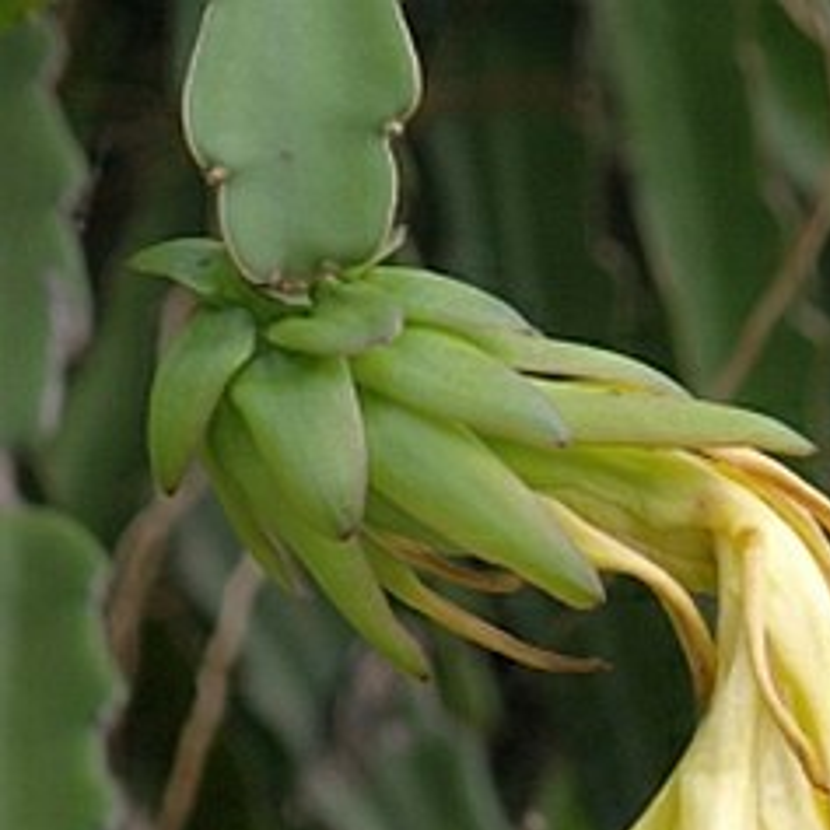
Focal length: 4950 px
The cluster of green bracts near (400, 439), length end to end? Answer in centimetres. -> 9.3cm
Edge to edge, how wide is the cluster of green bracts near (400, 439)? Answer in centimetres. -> 5.2cm
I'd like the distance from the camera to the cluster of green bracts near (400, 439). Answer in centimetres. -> 70.7cm
